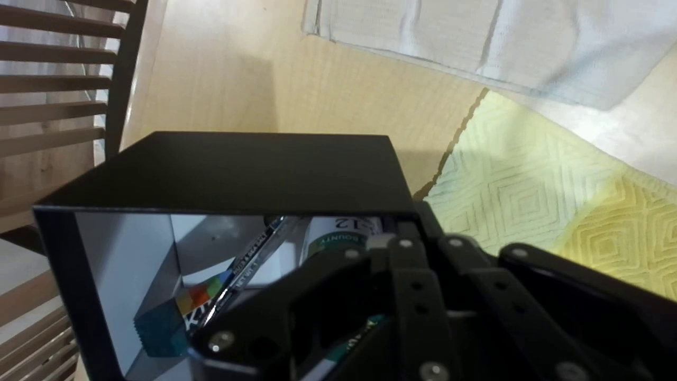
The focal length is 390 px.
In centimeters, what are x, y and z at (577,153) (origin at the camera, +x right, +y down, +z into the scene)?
(25.4, -4.2, 41.6)

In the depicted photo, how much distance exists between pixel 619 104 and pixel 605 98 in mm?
29

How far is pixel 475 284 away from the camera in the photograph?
3.94 inches

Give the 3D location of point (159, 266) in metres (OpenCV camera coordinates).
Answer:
(-0.118, 0.049, 0.252)

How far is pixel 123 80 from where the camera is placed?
66.4 centimetres

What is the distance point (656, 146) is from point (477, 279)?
434 mm

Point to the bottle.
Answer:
[341,230]

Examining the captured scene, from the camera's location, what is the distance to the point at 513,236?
17.84 inches

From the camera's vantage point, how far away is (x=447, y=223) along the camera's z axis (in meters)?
0.453

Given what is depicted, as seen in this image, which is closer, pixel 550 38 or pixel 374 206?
pixel 374 206

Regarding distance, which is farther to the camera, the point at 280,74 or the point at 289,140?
the point at 280,74

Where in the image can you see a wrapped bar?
(198, 298)

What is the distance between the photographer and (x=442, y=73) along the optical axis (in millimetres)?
405

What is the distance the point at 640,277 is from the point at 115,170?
536 mm

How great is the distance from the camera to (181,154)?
0.666ft

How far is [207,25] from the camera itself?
0.414 meters

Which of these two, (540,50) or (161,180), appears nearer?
(161,180)

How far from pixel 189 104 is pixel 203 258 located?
0.239m

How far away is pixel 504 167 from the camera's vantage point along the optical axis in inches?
16.69
